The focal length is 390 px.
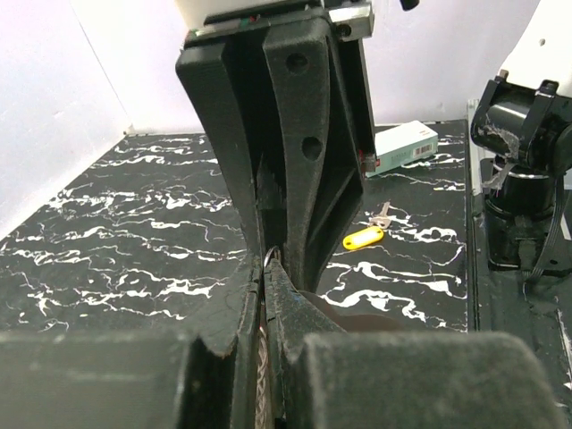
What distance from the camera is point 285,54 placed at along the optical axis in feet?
0.435

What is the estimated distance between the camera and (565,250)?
38.6 centimetres

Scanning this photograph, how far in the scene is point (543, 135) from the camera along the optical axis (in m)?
0.359

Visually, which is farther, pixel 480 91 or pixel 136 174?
pixel 136 174

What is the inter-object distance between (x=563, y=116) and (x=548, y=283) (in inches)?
6.01

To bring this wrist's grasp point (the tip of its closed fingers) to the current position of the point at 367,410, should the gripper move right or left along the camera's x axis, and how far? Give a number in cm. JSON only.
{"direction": "right", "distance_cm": 1.6}

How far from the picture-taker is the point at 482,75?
633 mm

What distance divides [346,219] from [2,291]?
540 mm

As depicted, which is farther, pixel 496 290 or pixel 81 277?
pixel 81 277

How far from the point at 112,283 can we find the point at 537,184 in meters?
0.497

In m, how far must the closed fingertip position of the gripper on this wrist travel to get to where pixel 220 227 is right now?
0.395

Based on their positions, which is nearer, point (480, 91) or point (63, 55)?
point (480, 91)

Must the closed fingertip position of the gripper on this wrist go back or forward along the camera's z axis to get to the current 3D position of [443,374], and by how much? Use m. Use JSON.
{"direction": "back", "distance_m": 0.117}

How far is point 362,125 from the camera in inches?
7.22

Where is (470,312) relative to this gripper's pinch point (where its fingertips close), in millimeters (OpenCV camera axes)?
(179, 71, 212)

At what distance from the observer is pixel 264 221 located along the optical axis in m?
0.169

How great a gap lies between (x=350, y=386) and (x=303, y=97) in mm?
124

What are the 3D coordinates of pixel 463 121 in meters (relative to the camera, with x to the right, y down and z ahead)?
(0.289, -0.153, 0.644)

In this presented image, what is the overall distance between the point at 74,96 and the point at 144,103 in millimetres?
148

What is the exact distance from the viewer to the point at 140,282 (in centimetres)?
47.5

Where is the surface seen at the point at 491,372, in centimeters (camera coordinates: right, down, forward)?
(1.7, 1.3, 3.2)

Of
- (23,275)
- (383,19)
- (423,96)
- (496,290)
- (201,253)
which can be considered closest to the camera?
(496,290)

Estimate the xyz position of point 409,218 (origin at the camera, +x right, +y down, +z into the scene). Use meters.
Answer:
(0.150, 0.005, 0.476)

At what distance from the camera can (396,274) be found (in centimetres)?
41.1

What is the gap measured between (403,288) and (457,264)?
6.4 centimetres

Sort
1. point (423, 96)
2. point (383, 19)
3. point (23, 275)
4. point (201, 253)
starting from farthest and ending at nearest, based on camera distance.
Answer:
1. point (423, 96)
2. point (383, 19)
3. point (23, 275)
4. point (201, 253)

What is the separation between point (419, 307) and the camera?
374mm
